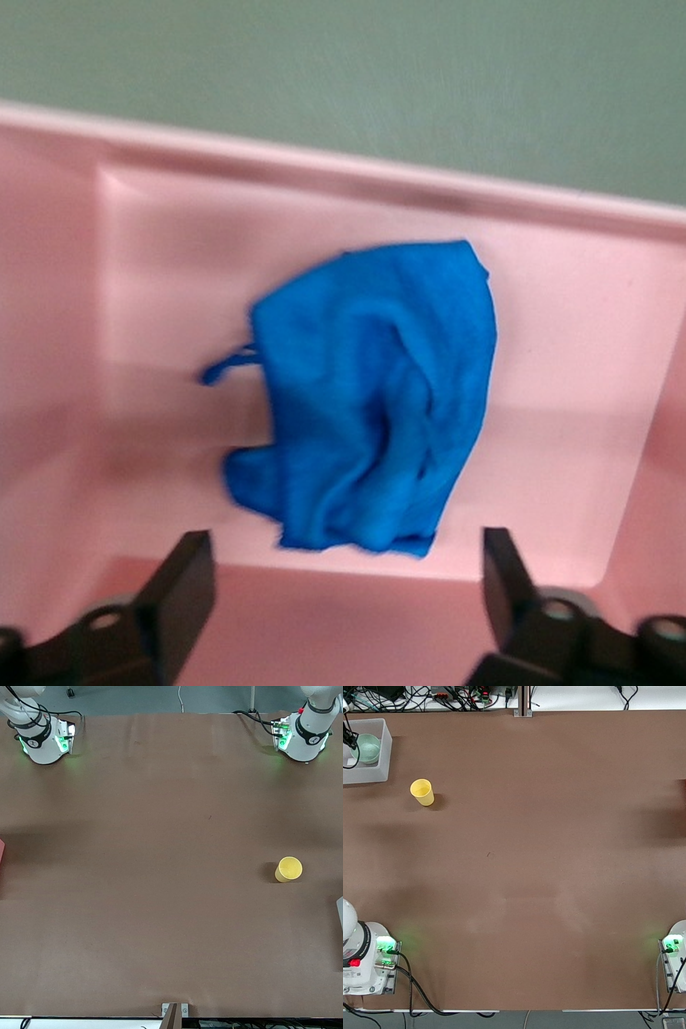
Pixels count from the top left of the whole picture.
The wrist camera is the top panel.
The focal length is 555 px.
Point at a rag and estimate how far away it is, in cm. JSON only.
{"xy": [372, 395], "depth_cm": 26.7}
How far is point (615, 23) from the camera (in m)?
0.248
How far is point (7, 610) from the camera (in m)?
0.221
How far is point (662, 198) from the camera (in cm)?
27.3
